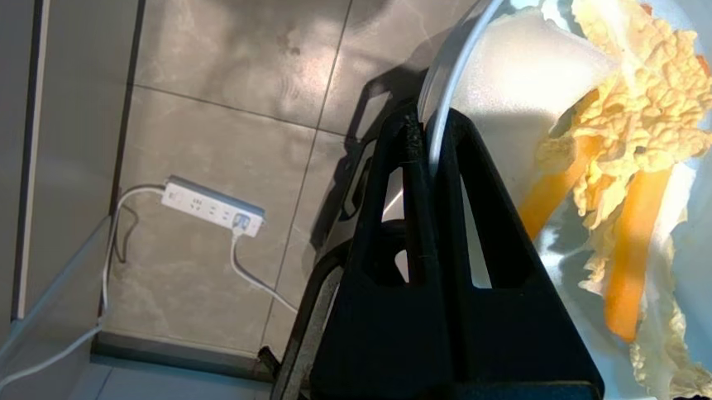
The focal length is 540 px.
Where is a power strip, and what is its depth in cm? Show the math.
Position in the image: (190, 198)
Edges: (164, 188), (261, 224)
Size in the image = √((261 - 164)² + (224 - 188)²) = 103 px
Physical size ≈ 21.7 cm
Distance = focal length × physical size / size in the image = 540 × 21.7 / 103 = 113.8 cm
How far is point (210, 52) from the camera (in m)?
1.070
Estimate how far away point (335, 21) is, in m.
1.069
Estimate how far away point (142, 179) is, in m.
1.156
